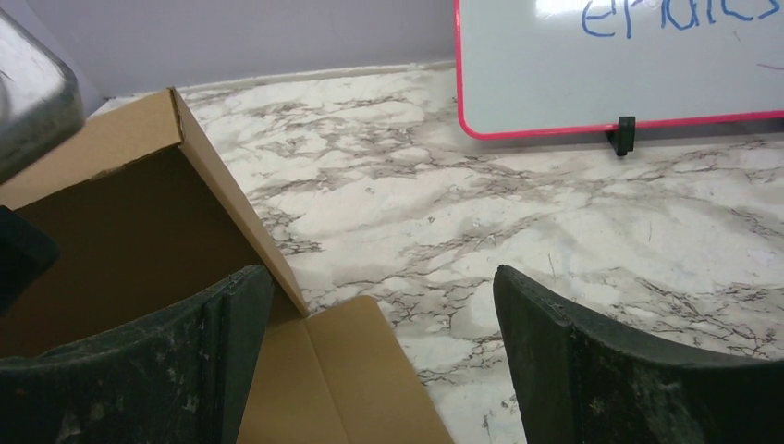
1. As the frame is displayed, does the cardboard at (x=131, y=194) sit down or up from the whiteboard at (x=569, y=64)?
Down
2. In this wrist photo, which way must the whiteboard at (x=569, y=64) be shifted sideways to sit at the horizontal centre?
Left
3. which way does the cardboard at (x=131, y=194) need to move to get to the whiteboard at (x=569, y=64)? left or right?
Right
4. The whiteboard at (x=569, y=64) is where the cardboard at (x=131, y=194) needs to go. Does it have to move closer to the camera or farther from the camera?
Farther
